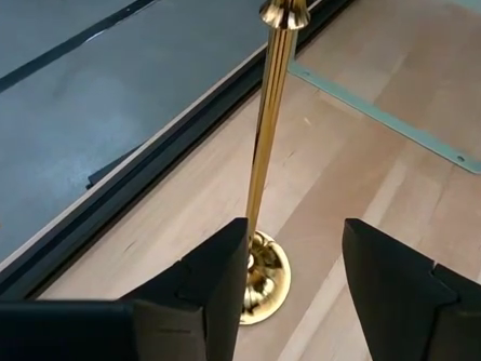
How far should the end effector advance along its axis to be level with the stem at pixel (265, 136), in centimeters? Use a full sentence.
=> Counting only the direction the gripper points, the stem at pixel (265, 136) is ahead of the jaw tips by 1.4 centimeters.
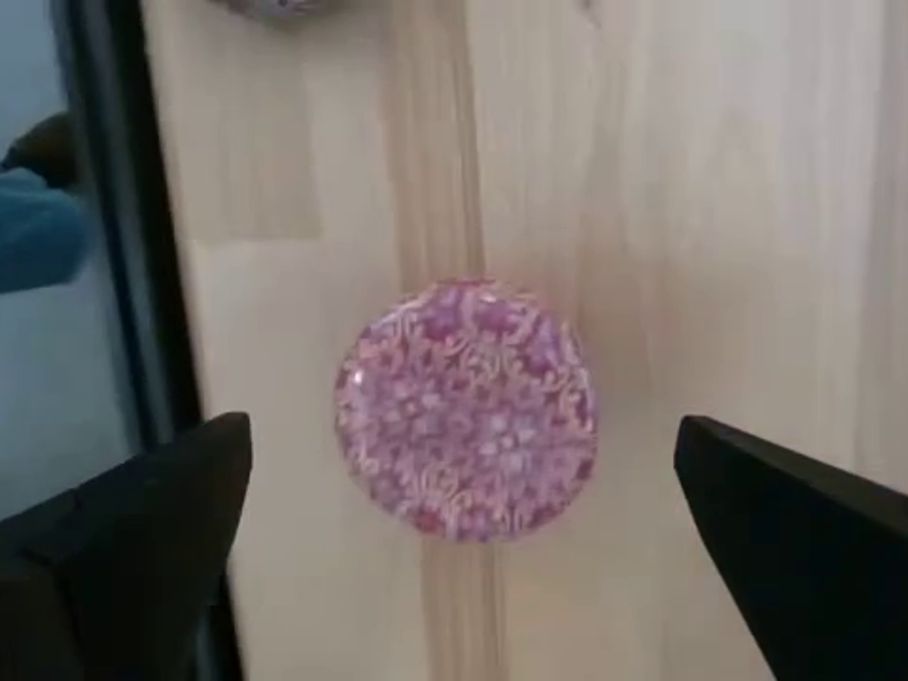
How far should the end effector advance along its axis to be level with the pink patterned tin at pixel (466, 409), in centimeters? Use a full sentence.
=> Counting only the direction the gripper points, the pink patterned tin at pixel (466, 409) is ahead of the jaw tips by 2.8 centimeters.
